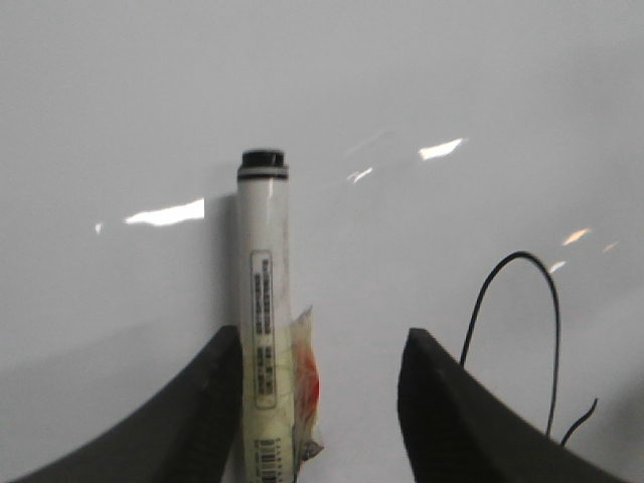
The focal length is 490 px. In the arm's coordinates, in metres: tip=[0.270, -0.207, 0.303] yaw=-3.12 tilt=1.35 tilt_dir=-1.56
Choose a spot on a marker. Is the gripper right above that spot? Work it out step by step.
Marker: at (264, 283)
Spot straight below the gripper: (307, 469)
Offset right in the picture ≈ -0.015 m
Offset up in the picture ≈ 0.024 m
Picture right, in the arm's axes = (cos(yaw), sin(yaw)) = (cos(-3.12), sin(-3.12)) = (-1.000, -0.022)
Picture up, in the arm's axes = (-sin(yaw), cos(yaw)) = (0.022, -1.000)
Move = offset right × picture right + offset up × picture up = -0.015 × (-1.000, -0.022) + 0.024 × (0.022, -1.000) = (0.016, -0.024) m
Target = tip + move = (0.270, -0.207) + (0.016, -0.024) = (0.286, -0.231) m
Distance to move = √(0.016² + (-0.024)²) = 0.029 m
Lined up (within 0.02 m)? 0.029 ≥ 0.02, so no
